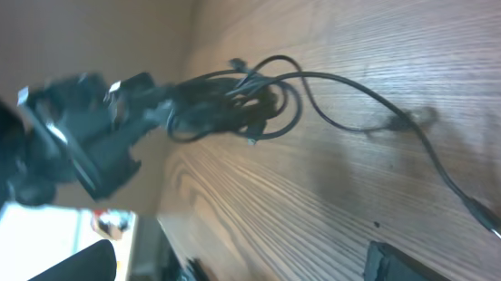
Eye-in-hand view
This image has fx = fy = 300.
Prompt: Say whether the arm needs to shift left or right to align with the small plug at [482, 213].
Response: right

Prompt: In this picture, how far from the camera is the small plug at [482, 213], in m? A rough figure will do. Just the number.
Response: 0.18

